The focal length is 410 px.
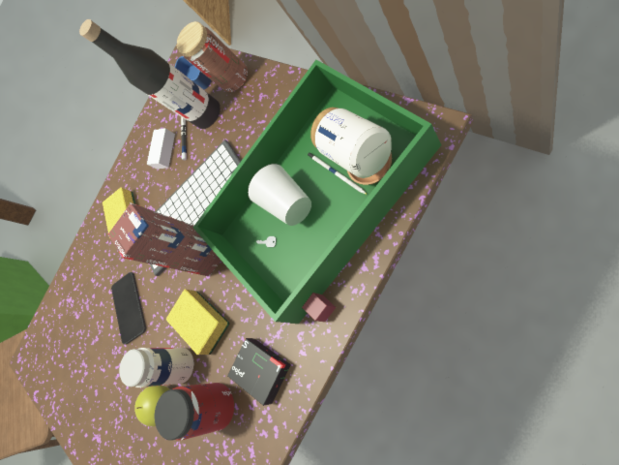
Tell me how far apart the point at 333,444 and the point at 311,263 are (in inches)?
38.18

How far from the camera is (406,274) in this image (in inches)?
56.74

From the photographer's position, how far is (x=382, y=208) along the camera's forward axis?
0.66 meters

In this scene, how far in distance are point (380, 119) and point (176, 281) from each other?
1.718 ft

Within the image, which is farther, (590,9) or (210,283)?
(590,9)

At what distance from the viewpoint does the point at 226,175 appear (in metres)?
0.85

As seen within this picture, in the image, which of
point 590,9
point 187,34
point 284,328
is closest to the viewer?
point 284,328

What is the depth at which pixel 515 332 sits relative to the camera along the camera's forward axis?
124.5cm

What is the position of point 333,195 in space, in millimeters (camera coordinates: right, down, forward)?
(42, -66, 738)

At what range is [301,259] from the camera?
738 millimetres

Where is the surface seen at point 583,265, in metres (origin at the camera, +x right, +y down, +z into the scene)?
(0.796, 0.097, 1.204)

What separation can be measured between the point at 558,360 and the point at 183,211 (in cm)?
109.9

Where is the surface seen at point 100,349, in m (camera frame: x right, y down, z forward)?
(-0.471, 0.262, 0.932)

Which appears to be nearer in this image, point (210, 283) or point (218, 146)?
point (210, 283)

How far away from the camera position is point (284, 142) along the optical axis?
0.80 meters

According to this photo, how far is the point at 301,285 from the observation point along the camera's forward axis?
0.64 meters

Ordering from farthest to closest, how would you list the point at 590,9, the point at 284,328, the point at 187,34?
the point at 590,9 > the point at 187,34 > the point at 284,328

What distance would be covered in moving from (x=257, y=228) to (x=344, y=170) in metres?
0.20

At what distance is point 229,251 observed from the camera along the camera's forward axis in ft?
2.55

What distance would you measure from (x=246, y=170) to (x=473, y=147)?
0.97 meters

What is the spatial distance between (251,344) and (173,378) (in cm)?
16.8

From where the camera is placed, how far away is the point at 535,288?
124.8cm

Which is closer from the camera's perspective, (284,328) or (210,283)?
(284,328)
